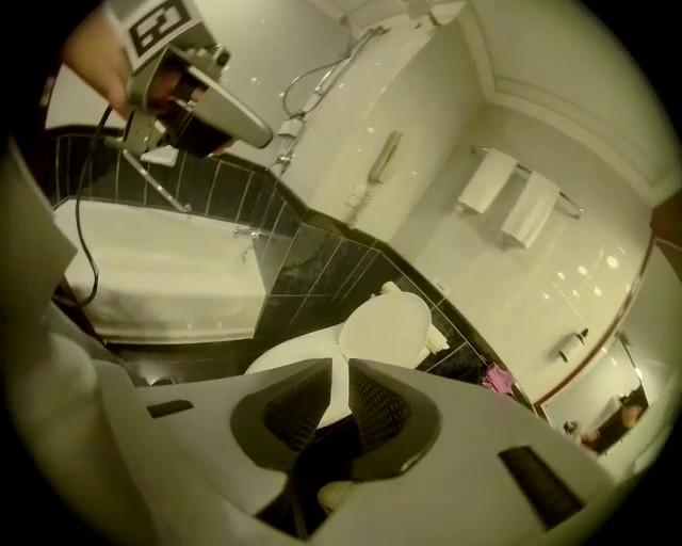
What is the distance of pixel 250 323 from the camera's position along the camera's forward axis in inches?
33.78

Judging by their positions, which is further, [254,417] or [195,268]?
[195,268]

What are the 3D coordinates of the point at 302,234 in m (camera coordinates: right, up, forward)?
(-0.159, 0.171, 0.612)

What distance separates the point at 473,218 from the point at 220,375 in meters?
1.520

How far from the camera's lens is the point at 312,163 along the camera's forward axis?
0.564 meters

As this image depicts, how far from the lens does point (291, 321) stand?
1.036m

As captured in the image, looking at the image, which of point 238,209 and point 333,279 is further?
point 238,209

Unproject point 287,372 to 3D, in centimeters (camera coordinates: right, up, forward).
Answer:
(-3.1, -5.3, 7.9)

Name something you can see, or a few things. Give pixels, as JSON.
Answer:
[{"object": "seat ring", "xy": [289, 357]}]

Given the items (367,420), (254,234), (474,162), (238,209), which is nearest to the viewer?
(367,420)

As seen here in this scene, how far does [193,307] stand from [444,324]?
119.6cm

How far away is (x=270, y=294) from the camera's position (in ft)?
2.466

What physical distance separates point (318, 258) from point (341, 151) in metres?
0.460

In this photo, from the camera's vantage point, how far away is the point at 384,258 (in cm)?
97.5

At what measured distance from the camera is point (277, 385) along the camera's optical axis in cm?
6.4

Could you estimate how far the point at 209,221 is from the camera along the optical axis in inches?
36.88

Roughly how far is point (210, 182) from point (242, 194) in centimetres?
23.9

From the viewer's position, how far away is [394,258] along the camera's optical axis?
0.924 meters
